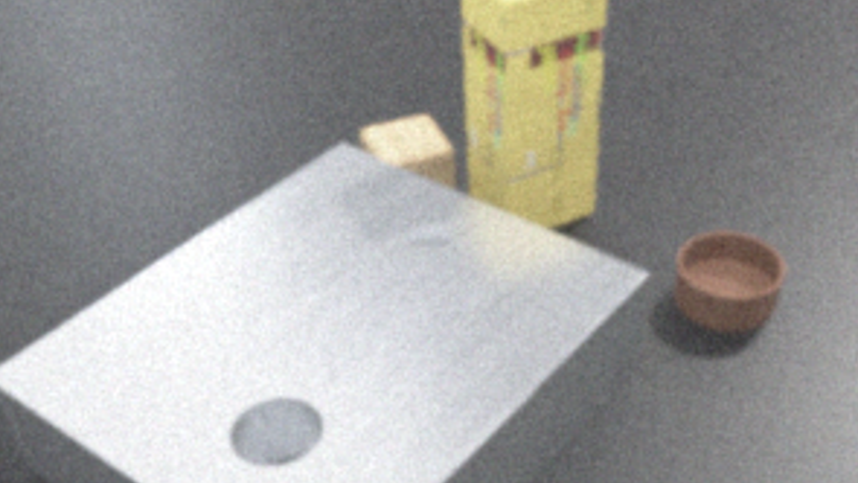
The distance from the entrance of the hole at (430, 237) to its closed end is 0.5 centimetres.
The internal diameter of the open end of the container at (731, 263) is 3.4 centimetres.
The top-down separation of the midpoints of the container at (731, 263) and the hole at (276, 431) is 16.9 centimetres.
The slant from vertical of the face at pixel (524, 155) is 0°.
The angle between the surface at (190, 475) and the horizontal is 0°.
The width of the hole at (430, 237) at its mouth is 1.3 centimetres.
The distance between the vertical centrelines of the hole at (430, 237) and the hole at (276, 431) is 9.0 centimetres.
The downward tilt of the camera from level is 37°.
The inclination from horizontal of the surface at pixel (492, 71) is 90°.
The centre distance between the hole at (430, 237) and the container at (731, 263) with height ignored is 10.2 centimetres.
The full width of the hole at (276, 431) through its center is 2.5 centimetres.
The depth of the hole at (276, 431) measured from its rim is 2.4 centimetres.
